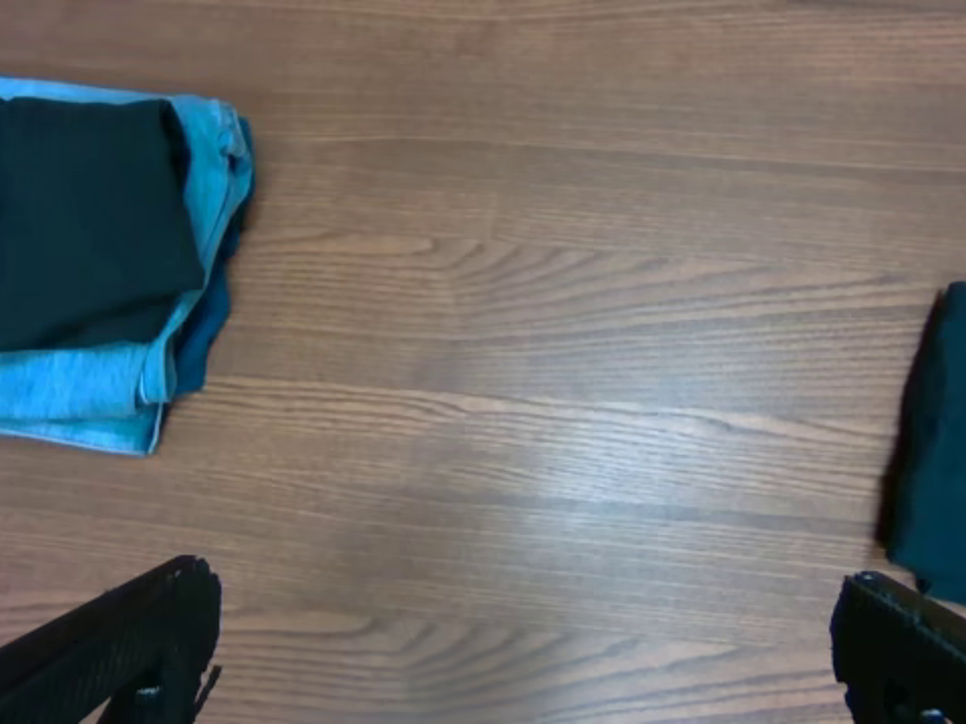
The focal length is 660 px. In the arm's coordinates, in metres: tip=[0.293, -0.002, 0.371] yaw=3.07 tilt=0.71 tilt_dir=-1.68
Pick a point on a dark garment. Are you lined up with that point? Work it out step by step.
Dark garment: at (43, 258)
Where the gripper would land if lowered straight down: (511, 543)
Gap right in the picture ≈ -0.289 m
Gap up in the picture ≈ 0.166 m
Picture right, in the arm's axes = (cos(yaw), sin(yaw)) = (cos(3.07), sin(3.07)) = (-0.997, 0.072)
Picture up, in the arm's axes = (-sin(yaw), cos(yaw)) = (-0.072, -0.997)
Move = gap right * picture right + gap up * picture up = -0.289 * (-0.997, 0.072) + 0.166 * (-0.072, -0.997) = (0.276, -0.186) m
New position = tip + move = (0.293, -0.002) + (0.276, -0.186) = (0.569, -0.188) m
Length of the move = sqrt(0.276^2 + (-0.186)^2) = 0.333 m
Lined up (within 0.02 m)? 0.333 >= 0.02, so no
